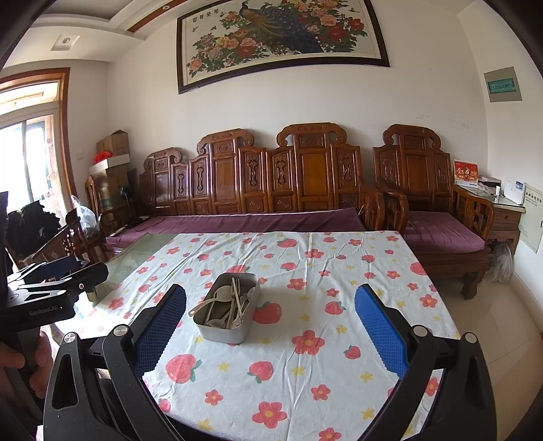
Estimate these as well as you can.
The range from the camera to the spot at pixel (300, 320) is 0.464 m.
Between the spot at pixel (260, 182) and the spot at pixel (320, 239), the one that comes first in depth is the spot at pixel (320, 239).
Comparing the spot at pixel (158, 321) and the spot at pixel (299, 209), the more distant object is the spot at pixel (299, 209).
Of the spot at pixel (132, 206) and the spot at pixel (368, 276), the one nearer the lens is the spot at pixel (368, 276).
